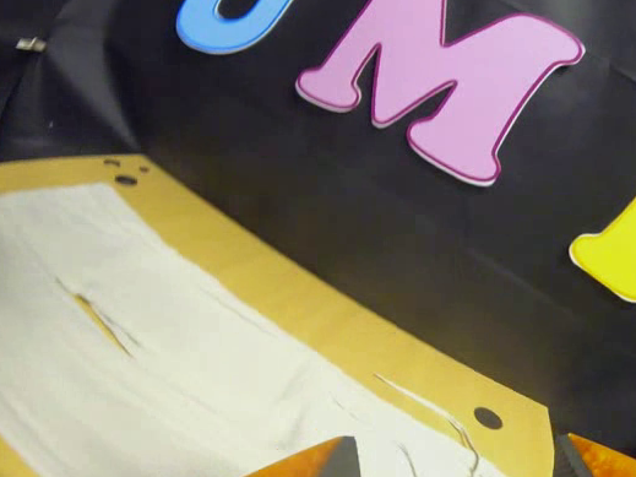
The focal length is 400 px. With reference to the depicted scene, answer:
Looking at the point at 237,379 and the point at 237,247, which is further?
the point at 237,247

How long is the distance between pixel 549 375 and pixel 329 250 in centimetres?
46.2

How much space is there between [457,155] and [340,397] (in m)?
0.391

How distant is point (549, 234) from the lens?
48.4 centimetres

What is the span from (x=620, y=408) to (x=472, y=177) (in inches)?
22.71

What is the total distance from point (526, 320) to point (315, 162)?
44.1 centimetres

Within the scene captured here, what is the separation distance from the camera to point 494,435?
462 mm

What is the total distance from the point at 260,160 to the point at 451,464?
0.584 metres

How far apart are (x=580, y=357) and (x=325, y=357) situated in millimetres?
428

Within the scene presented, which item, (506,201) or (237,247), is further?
(237,247)

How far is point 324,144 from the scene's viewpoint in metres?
0.589

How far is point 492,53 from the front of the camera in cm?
43.6

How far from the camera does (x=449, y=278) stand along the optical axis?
57.5 centimetres

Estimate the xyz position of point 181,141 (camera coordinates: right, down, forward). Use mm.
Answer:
(-281, -212, 726)

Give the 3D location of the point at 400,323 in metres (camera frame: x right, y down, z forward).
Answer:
(0.138, 0.166, 0.651)

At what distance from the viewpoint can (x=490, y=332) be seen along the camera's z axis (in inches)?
22.75

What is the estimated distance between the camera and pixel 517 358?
573 millimetres

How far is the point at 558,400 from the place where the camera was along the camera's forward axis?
1.846 ft

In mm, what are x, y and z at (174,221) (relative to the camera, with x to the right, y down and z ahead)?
(-251, -37, 648)

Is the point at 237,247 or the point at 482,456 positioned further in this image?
the point at 237,247

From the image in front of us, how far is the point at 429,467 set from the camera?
14.44 inches
